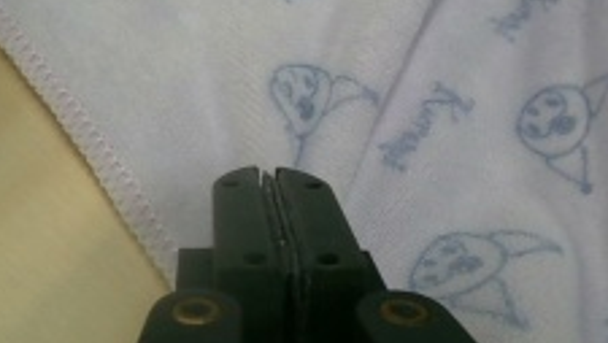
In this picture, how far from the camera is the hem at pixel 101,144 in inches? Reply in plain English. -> 4.6 inches, roughly.
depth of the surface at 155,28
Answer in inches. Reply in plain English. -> Maybe 5.6 inches.
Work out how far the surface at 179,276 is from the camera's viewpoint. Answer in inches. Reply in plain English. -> Looks like 3.2 inches.
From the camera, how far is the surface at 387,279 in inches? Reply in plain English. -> I'd estimate 4.8 inches.
